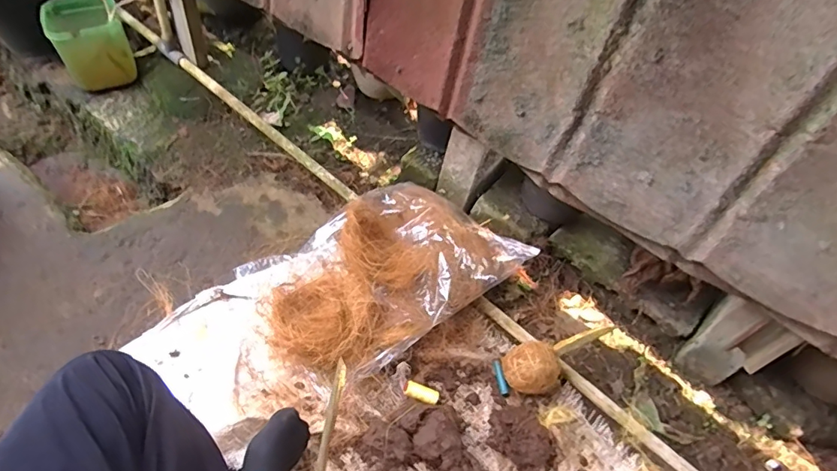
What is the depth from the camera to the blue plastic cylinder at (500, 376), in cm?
80.6
